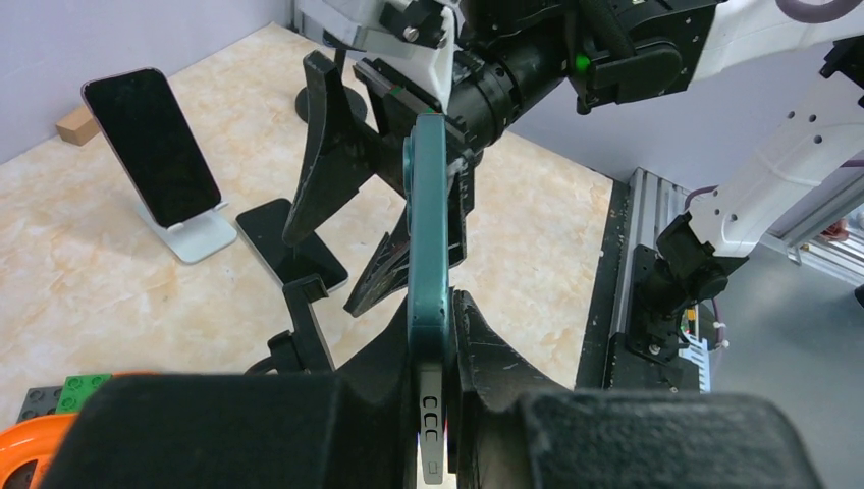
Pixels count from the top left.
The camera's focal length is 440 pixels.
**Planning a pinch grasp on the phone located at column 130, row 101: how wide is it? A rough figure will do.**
roughly 7 cm

